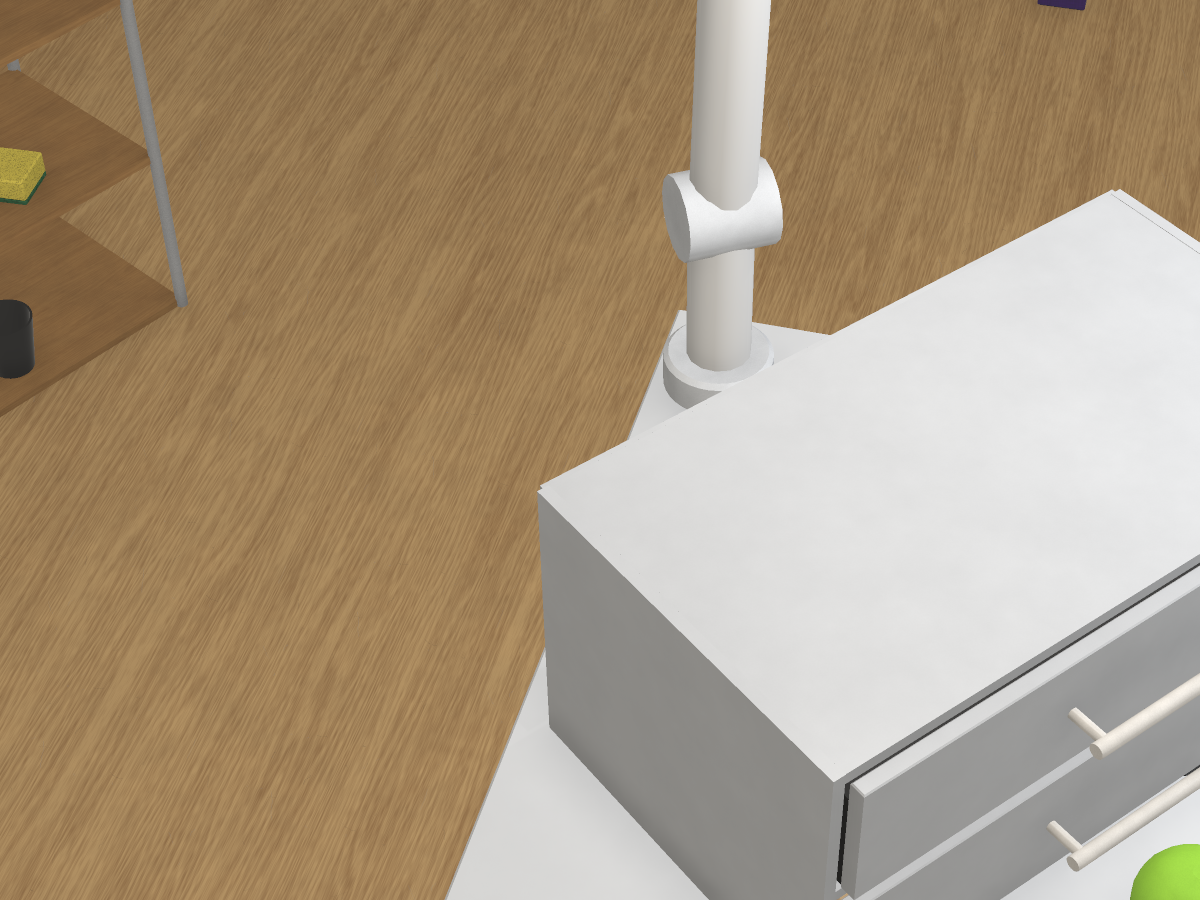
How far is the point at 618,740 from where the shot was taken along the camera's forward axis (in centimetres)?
151.7

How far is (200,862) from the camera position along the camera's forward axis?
97.29 inches

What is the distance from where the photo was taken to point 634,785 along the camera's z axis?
1527mm

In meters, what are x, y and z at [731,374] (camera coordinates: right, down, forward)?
(0.104, -0.060, 1.823)

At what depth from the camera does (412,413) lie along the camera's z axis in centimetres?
297.7

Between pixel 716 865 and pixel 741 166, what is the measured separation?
1.703 ft

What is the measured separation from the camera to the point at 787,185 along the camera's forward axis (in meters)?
3.312

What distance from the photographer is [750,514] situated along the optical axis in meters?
1.434

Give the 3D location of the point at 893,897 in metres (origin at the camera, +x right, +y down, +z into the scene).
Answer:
(0.177, 0.269, 1.387)

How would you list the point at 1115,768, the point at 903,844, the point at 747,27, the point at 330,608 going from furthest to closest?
the point at 330,608 → the point at 747,27 → the point at 1115,768 → the point at 903,844

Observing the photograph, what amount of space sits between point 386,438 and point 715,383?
1186mm

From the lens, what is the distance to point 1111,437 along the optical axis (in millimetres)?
1478

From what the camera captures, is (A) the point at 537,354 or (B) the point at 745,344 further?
(A) the point at 537,354

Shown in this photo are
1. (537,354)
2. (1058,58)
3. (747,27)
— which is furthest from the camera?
(1058,58)

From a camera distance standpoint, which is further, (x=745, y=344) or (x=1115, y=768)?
(x=745, y=344)

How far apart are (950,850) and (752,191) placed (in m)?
0.546

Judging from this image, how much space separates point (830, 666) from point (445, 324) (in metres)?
1.818

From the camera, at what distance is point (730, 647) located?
1.355 meters

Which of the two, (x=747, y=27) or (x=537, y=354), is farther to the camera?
(x=537, y=354)

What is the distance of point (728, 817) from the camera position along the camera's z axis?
55.97 inches

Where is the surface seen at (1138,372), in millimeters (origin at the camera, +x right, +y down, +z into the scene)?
(356, -51, 1522)

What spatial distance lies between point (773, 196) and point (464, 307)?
144.3cm

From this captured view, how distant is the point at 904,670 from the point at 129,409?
72.44 inches
